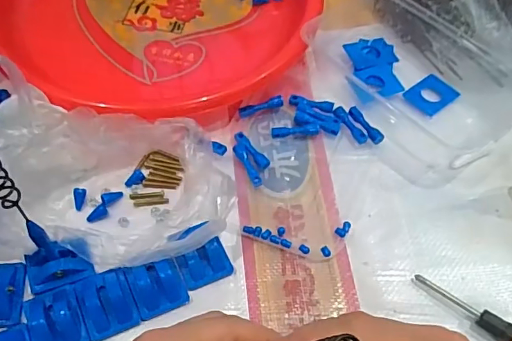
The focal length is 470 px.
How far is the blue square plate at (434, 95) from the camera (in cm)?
38.9
